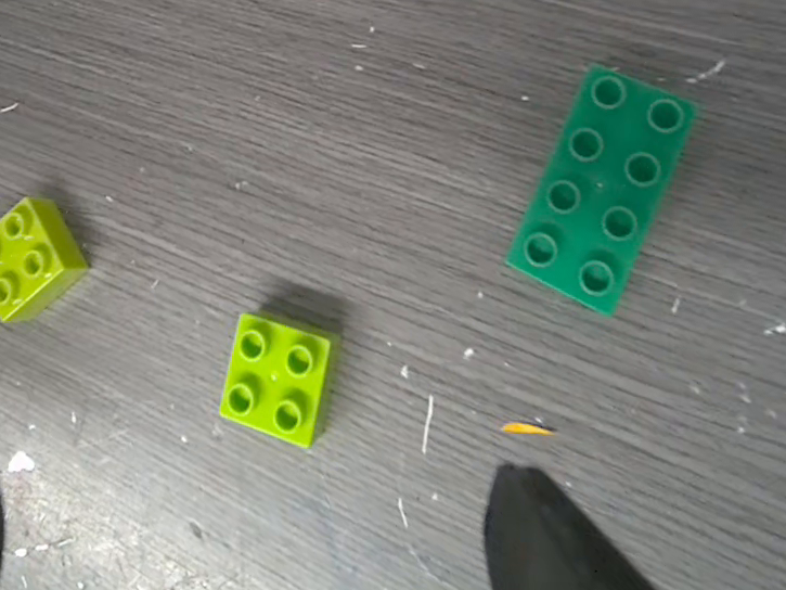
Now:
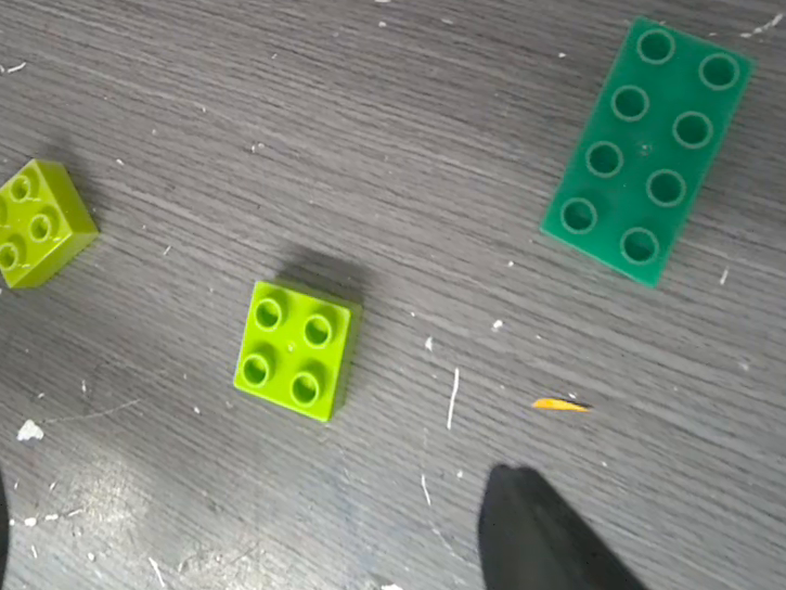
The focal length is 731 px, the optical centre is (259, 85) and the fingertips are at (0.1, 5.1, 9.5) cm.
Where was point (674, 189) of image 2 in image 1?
[627, 224]
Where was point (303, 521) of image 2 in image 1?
[286, 545]
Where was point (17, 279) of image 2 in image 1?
[9, 313]
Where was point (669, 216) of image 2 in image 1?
[623, 249]
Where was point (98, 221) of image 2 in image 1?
[88, 257]
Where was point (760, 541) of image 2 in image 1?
[713, 555]
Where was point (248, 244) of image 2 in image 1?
[233, 278]
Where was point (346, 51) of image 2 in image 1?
[325, 93]
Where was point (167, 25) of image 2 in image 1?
[155, 68]
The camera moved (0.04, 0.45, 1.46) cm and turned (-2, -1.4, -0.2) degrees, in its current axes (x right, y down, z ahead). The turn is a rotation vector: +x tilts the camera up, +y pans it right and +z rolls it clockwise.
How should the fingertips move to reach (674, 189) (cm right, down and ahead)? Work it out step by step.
Match in image 1: (627, 224)
Lens distortion: small
With the camera's turn undone = (627, 224) rotated by (2, 1.4, 0.2) degrees = (647, 201)
Parallax in x = 647 - 674 = -27 px
Pixels from centre = 647 - 259 = 388 px
Depth = (focal length · move right - pixels from centre · move ahead) / parallax = (731 · 0.04 - 388 · 1.46) / (-27) = (29.24 - 566.48) / (-27) = -537.24 / (-27) = 19.9 cm
Right of the camera ≈ 11.3 cm
Down from the camera ≈ 2.6 cm
From the fingertips = (right, down, depth) - fingertips = (11.3, 2.6, 19.9) - (0.1, 5.1, 9.5) = (11.2, -2.5, 10.4) cm
Would the fingertips close on that exact spot? no
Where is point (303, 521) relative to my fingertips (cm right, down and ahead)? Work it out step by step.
Match in image 1: (286, 545)
Lens distortion: small, but non-square pixels can throw off triangulation
Estimated depth ≈ 23.5 cm
Right of the camera ≈ 1.4 cm
Down from the camera ≈ 13.1 cm
From the fingertips = (right, down, depth) - fingertips = (1.4, 13.1, 23.5) - (0.1, 5.1, 9.5) = (1.3, 8.0, 14.0) cm
Would the fingertips close on that exact spot? no
